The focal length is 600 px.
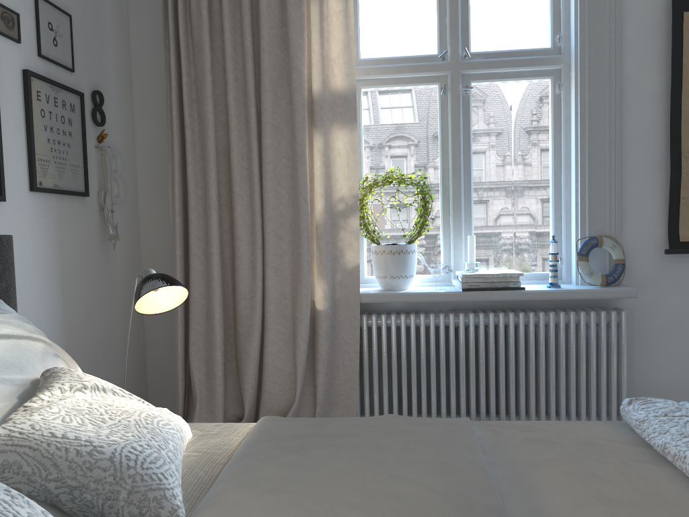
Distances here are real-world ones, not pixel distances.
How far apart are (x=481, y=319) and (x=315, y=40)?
140 cm

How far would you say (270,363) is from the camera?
2.59 metres

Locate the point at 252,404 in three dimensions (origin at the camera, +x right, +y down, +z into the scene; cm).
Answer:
(-40, 59, 261)

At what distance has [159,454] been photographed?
1.08 metres

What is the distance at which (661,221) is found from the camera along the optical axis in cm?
267

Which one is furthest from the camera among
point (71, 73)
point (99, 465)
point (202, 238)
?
point (202, 238)

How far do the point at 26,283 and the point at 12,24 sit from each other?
0.86 m

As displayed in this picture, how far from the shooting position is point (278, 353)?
2600 millimetres

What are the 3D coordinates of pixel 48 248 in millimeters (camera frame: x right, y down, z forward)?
(-1078, -78, 2170)

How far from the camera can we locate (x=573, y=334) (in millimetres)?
2601

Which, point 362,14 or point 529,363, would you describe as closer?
point 529,363

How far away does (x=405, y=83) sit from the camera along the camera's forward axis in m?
2.84

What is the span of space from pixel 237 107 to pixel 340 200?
23.7 inches

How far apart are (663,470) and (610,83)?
2.00 m

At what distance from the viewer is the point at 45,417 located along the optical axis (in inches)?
40.8

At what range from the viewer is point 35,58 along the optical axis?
212cm

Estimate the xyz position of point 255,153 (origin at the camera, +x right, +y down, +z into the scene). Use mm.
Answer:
(-384, -501, 2572)

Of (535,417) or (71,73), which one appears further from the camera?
(535,417)

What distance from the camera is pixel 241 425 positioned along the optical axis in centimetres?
157

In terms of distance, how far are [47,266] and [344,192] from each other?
120 cm

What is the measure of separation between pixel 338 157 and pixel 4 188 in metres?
1.28

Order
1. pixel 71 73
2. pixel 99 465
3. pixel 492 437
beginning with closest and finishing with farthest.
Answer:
pixel 99 465, pixel 492 437, pixel 71 73
